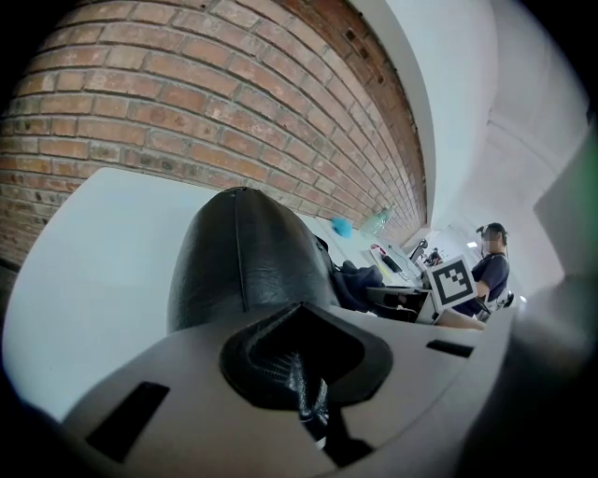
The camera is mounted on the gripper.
1. How far into the scene is the spot at pixel (221, 126), counting from the camera? Report lengths in centimeters. Digits only.
28
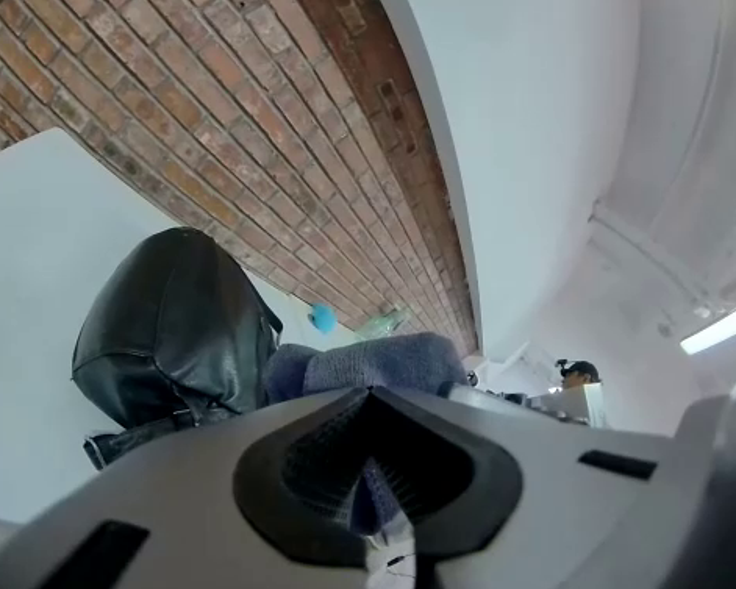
2. How far into the scene is the spot at pixel (463, 177), counting from the camera? Report lengths in centimeters. Digits only.
63
